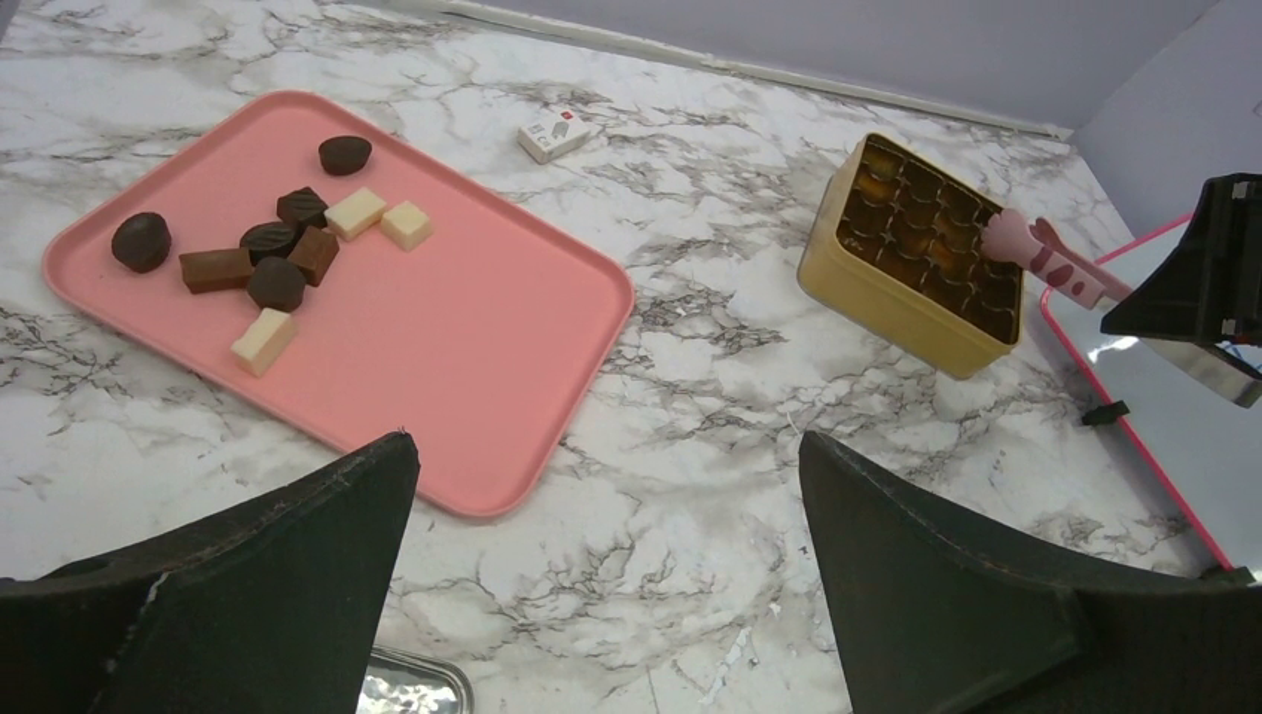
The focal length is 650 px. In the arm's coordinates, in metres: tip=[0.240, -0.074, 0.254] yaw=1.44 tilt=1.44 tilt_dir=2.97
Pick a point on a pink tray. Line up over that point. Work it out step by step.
Pink tray: pixel (457, 333)
Spot straight below the gripper: (484, 630)
Error right in the picture ≈ -0.039 m
Error up in the picture ≈ 0.181 m
Picture right, in the arm's axes = (cos(yaw), sin(yaw)) = (cos(1.44), sin(1.44)) = (0.130, 0.991)
Picture up, in the arm's axes = (-sin(yaw), cos(yaw)) = (-0.991, 0.130)
Move = error right × picture right + error up × picture up = -0.039 × (0.130, 0.991) + 0.181 × (-0.991, 0.130) = (-0.184, -0.015) m
New position = tip + move = (0.240, -0.074) + (-0.184, -0.015) = (0.056, -0.089) m
Distance to move = √((-0.184)² + (-0.015)²) = 0.185 m
Already lined up (within 0.02 m)? 0.185 ≥ 0.02, so no
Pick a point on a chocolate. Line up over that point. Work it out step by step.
Chocolate: pixel (142, 237)
Spot straight below the gripper: (484, 630)
Error right in the picture ≈ -0.223 m
Error up in the picture ≈ 0.197 m
Picture right, in the arm's axes = (cos(yaw), sin(yaw)) = (cos(1.44), sin(1.44)) = (0.130, 0.991)
Picture up, in the arm's axes = (-sin(yaw), cos(yaw)) = (-0.991, 0.130)
Move = error right × picture right + error up × picture up = -0.223 × (0.130, 0.991) + 0.197 × (-0.991, 0.130) = (-0.224, -0.195) m
New position = tip + move = (0.240, -0.074) + (-0.224, -0.195) = (0.016, -0.269) m
Distance to move = √((-0.224)² + (-0.195)²) = 0.297 m
Already lined up (within 0.02 m)? 0.297 ≥ 0.02, so no
